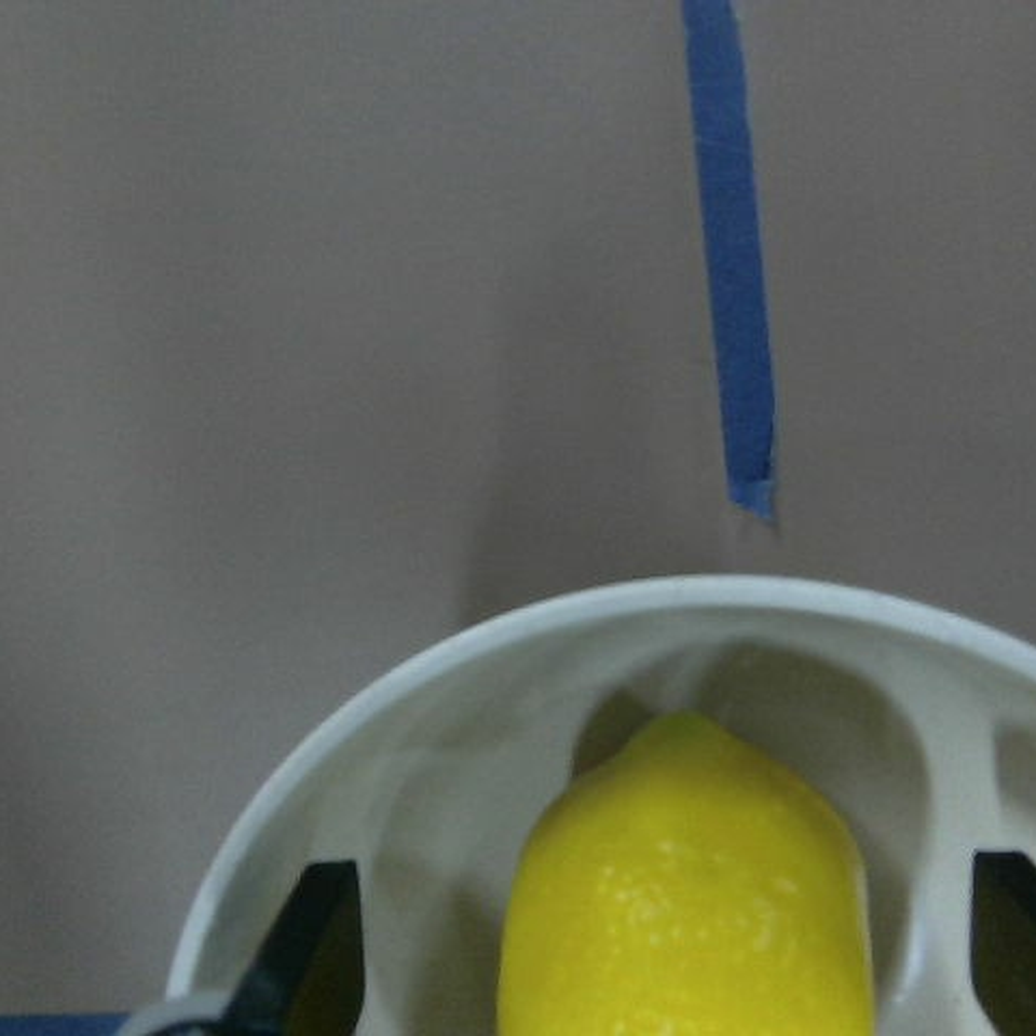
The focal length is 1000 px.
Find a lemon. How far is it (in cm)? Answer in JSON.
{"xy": [689, 894], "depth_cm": 13.7}
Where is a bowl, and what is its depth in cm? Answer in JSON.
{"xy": [952, 739], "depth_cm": 18.6}
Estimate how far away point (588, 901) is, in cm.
14.0
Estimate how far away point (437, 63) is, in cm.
18.5
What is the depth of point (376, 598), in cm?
19.9
